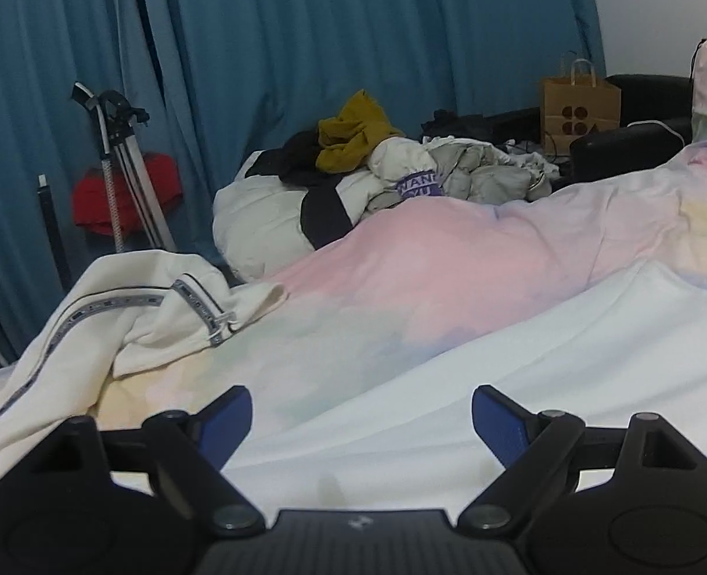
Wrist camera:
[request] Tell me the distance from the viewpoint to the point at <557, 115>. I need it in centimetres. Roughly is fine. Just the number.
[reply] 141
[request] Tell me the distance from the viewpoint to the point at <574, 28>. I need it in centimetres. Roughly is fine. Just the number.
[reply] 152
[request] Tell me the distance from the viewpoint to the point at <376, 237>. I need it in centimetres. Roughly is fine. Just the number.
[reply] 53
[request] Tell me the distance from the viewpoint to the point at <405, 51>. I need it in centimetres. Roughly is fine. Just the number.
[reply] 146
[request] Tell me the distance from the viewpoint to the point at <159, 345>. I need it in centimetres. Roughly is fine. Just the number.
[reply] 47
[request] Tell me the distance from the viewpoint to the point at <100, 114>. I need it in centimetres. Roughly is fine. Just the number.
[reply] 110
